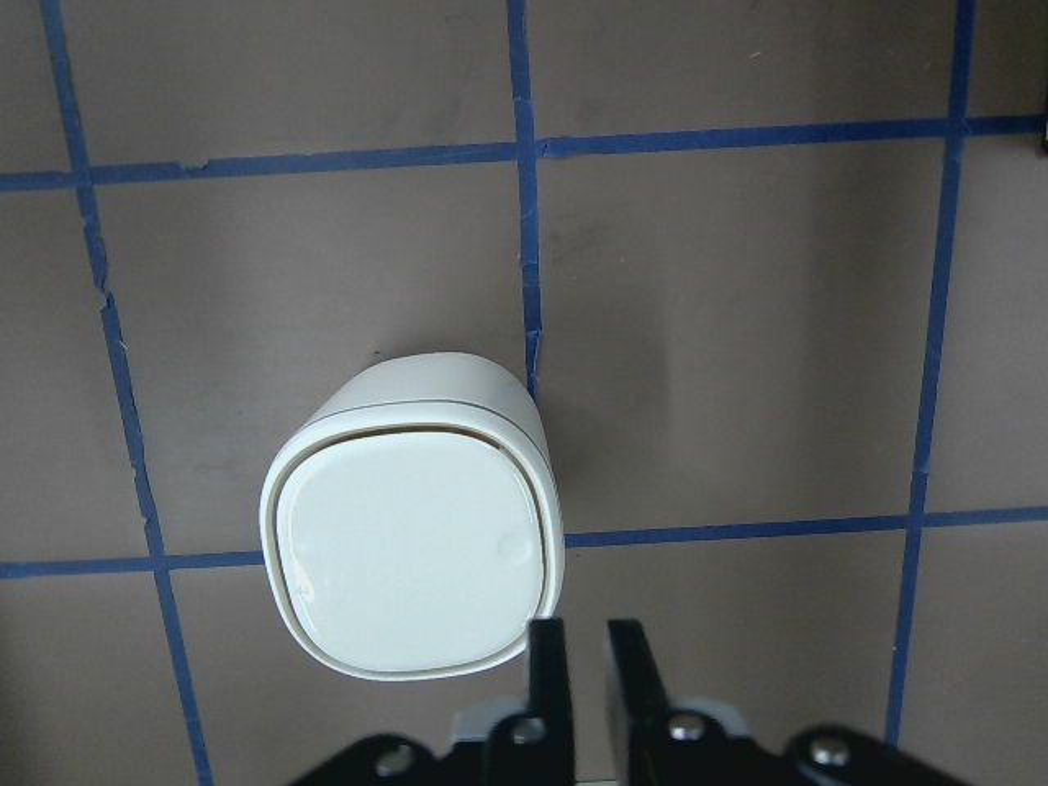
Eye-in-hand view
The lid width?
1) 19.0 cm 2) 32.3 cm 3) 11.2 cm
3) 11.2 cm
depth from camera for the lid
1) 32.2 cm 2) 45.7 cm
1) 32.2 cm
